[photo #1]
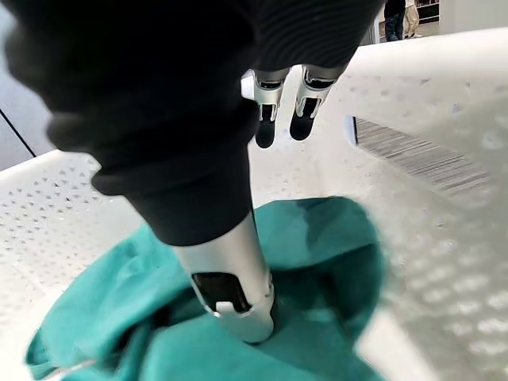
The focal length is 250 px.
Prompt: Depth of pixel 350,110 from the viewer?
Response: roughly 0.198 m

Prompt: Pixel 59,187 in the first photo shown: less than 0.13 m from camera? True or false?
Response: false

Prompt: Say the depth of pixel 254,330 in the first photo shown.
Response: roughly 0.089 m

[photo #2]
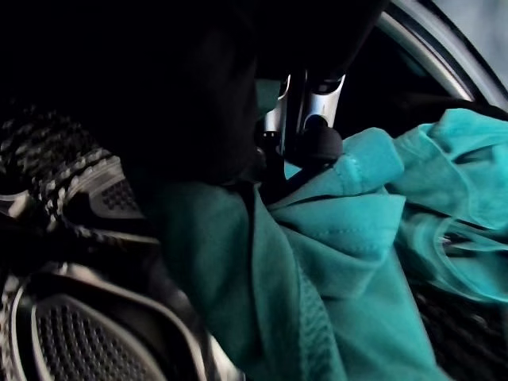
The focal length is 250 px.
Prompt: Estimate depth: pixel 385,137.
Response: roughly 0.088 m

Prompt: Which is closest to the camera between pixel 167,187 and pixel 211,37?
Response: pixel 211,37

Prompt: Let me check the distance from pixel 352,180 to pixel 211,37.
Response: roughly 0.062 m

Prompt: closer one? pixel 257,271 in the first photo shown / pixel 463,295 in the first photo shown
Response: pixel 257,271 in the first photo shown

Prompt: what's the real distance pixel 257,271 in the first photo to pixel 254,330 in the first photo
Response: roughly 0.027 m

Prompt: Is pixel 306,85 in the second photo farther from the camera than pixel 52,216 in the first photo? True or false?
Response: false

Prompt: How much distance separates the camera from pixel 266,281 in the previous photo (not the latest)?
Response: roughly 0.083 m

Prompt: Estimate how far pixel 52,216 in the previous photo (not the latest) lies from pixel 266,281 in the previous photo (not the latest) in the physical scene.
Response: roughly 0.273 m

